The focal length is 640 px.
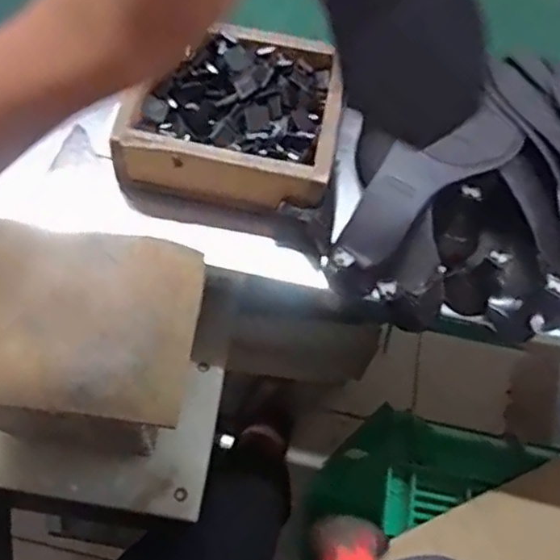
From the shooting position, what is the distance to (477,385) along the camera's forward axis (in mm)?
1404

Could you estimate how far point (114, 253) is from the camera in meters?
0.479

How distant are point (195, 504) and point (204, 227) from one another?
25.7 centimetres

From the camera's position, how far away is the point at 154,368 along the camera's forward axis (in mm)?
463

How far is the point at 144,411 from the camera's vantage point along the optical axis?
0.457 meters

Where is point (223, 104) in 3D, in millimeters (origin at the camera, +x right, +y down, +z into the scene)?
(-52, -153, 565)

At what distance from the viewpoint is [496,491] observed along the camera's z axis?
2.307ft

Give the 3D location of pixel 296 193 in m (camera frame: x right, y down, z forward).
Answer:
(0.012, -0.070, 0.527)

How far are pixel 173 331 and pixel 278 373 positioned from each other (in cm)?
64.2

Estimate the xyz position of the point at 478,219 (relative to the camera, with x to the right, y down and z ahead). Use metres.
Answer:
(0.174, -0.052, 0.594)

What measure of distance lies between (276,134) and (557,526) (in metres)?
0.501

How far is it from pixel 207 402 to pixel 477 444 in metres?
0.328

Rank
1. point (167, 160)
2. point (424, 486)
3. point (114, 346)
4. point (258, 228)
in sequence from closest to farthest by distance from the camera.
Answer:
point (114, 346), point (167, 160), point (258, 228), point (424, 486)

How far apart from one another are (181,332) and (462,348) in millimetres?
1047

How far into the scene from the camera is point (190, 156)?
0.514 m

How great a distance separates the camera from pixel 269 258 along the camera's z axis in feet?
1.858

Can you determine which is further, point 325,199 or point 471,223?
point 471,223

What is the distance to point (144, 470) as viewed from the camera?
56.7cm

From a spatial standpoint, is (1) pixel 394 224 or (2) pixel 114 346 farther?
(1) pixel 394 224

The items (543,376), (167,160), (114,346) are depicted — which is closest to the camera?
(114,346)

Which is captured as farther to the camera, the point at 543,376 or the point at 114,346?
the point at 543,376

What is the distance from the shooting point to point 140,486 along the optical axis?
0.563 m

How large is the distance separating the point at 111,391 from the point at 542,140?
0.406 m
